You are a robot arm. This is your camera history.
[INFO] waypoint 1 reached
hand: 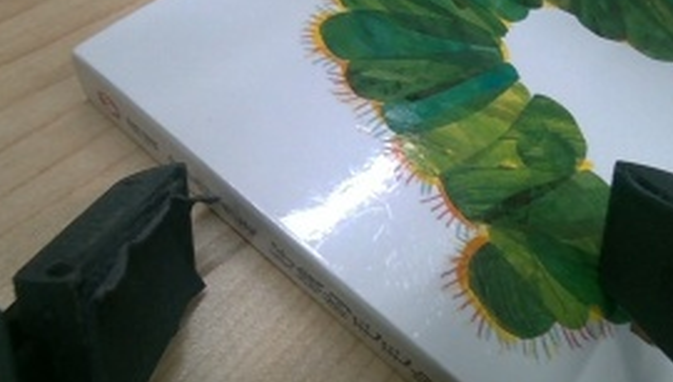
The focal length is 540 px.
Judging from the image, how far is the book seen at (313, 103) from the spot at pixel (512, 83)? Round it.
4cm
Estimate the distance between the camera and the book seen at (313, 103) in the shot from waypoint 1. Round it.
10cm
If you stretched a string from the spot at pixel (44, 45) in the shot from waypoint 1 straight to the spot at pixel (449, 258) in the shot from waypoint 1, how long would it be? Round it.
10cm
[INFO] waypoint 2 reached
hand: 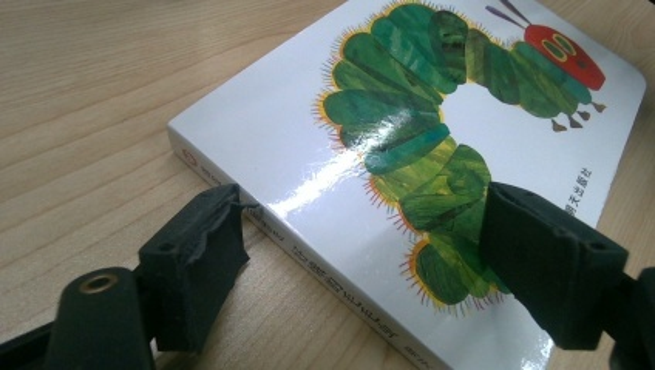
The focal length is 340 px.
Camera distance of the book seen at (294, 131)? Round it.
10cm
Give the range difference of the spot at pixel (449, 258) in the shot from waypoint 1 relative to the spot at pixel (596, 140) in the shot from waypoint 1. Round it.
-2cm
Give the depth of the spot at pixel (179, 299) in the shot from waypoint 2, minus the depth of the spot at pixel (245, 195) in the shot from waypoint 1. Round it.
-3cm
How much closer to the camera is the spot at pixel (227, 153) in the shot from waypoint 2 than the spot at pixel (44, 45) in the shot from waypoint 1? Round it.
3cm
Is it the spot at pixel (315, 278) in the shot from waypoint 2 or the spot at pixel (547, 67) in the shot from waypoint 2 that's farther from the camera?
The spot at pixel (547, 67) in the shot from waypoint 2
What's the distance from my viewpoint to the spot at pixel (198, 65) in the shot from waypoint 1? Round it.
10cm
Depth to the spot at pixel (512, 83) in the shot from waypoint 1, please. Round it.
11cm
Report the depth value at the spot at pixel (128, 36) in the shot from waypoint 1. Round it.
10cm
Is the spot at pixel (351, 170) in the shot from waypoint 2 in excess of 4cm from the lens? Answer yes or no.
Yes
